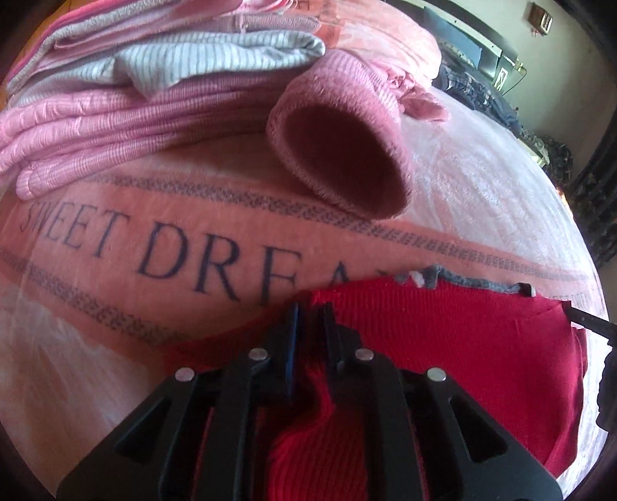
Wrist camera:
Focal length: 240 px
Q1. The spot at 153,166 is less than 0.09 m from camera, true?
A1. No.

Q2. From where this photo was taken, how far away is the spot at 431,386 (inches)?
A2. 2.4 in.

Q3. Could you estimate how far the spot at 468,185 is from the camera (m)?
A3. 0.259 m.

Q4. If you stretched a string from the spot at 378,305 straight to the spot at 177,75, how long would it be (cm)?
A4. 20.5 cm.

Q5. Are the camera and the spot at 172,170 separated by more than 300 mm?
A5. No.

